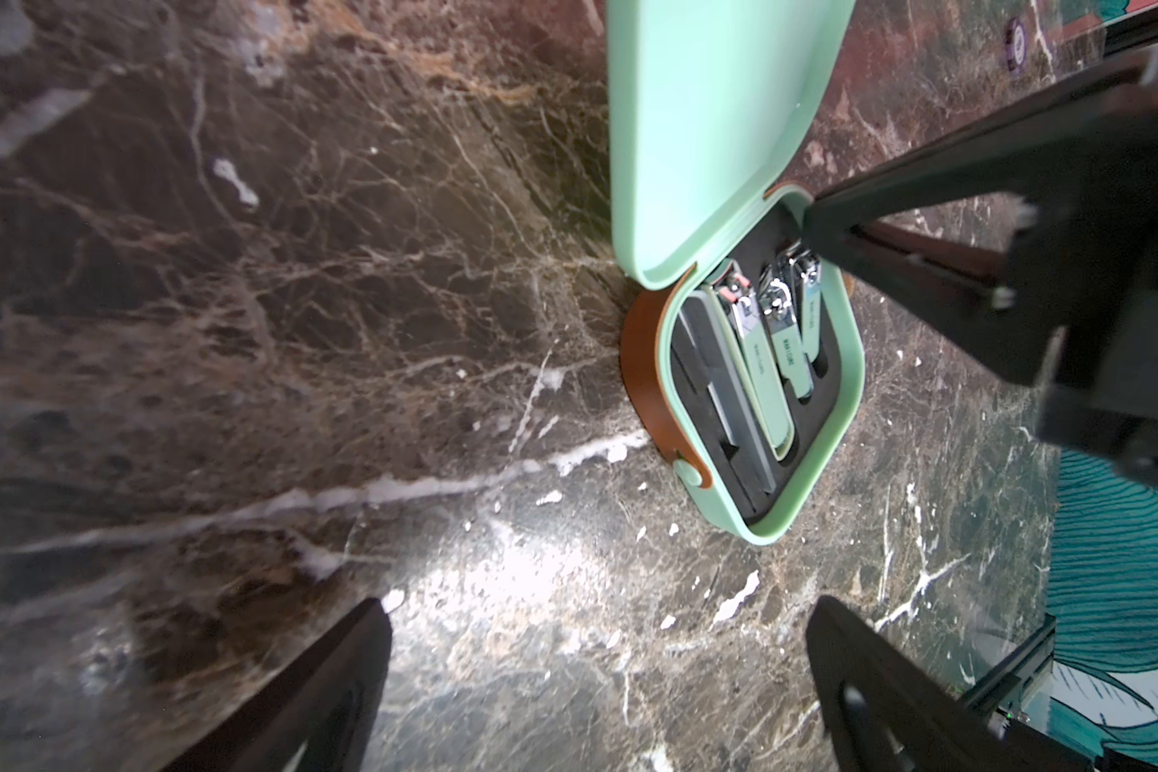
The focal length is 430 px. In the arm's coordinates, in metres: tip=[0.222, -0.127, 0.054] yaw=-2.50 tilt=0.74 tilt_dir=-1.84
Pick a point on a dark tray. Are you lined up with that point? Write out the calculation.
Dark tray: at (688, 355)
Where the gripper would land if it went straight down: (515, 552)
Gap right in the image ≈ 0.054 m
Gap up in the image ≈ 0.054 m
Image right, in the arm's axes = (cos(yaw), sin(yaw)) = (cos(-2.50), sin(-2.50)) = (-0.801, -0.598)
Image up, in the arm's axes = (-sin(yaw), cos(yaw)) = (0.598, -0.801)
Move = gap right · image right + gap up · image up = 0.054 · (-0.801, -0.598) + 0.054 · (0.598, -0.801) = (-0.011, -0.076) m
Target = tip + move = (0.222, -0.127) + (-0.011, -0.076) = (0.211, -0.203) m
Length of the move = √((-0.011)² + (-0.076)²) = 0.077 m
Lined up (within 0.02 m)? 0.077 ≥ 0.02, so no
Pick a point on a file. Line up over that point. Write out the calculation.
File: at (730, 400)
Where the gripper would land if it went straight down: (515, 552)
Gap right in the image ≈ 0.071 m
Gap up in the image ≈ 0.040 m
Image right, in the arm's axes = (cos(yaw), sin(yaw)) = (cos(-2.50), sin(-2.50)) = (-0.801, -0.598)
Image up, in the arm's axes = (-sin(yaw), cos(yaw)) = (0.598, -0.801)
Move = gap right · image right + gap up · image up = 0.071 · (-0.801, -0.598) + 0.040 · (0.598, -0.801) = (-0.033, -0.074) m
Target = tip + move = (0.222, -0.127) + (-0.033, -0.074) = (0.189, -0.201) m
Length of the move = √((-0.033)² + (-0.074)²) = 0.081 m
Already lined up (within 0.02 m)? 0.081 ≥ 0.02, so no
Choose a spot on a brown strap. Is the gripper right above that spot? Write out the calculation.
Brown strap: at (641, 359)
Where the gripper would land if it went straight down: (515, 552)
Gap right in the image ≈ 0.037 m
Gap up in the image ≈ 0.052 m
Image right, in the arm's axes = (cos(yaw), sin(yaw)) = (cos(-2.50), sin(-2.50)) = (-0.801, -0.598)
Image up, in the arm's axes = (-sin(yaw), cos(yaw)) = (0.598, -0.801)
Move = gap right · image right + gap up · image up = 0.037 · (-0.801, -0.598) + 0.052 · (0.598, -0.801) = (0.001, -0.064) m
Target = tip + move = (0.222, -0.127) + (0.001, -0.064) = (0.223, -0.191) m
Length of the move = √(0.001² + (-0.064)²) = 0.064 m
Lined up (within 0.02 m)? 0.064 ≥ 0.02, so no
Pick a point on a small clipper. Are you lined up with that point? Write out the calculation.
Small clipper: at (811, 315)
Where the gripper would land if it went straight down: (515, 552)
Gap right in the image ≈ 0.121 m
Gap up in the image ≈ 0.069 m
Image right, in the arm's axes = (cos(yaw), sin(yaw)) = (cos(-2.50), sin(-2.50)) = (-0.801, -0.598)
Image up, in the arm's axes = (-sin(yaw), cos(yaw)) = (0.598, -0.801)
Move = gap right · image right + gap up · image up = 0.121 · (-0.801, -0.598) + 0.069 · (0.598, -0.801) = (-0.056, -0.128) m
Target = tip + move = (0.222, -0.127) + (-0.056, -0.128) = (0.166, -0.255) m
Length of the move = √((-0.056)² + (-0.128)²) = 0.140 m
Lined up (within 0.02 m)? 0.140 ≥ 0.02, so no
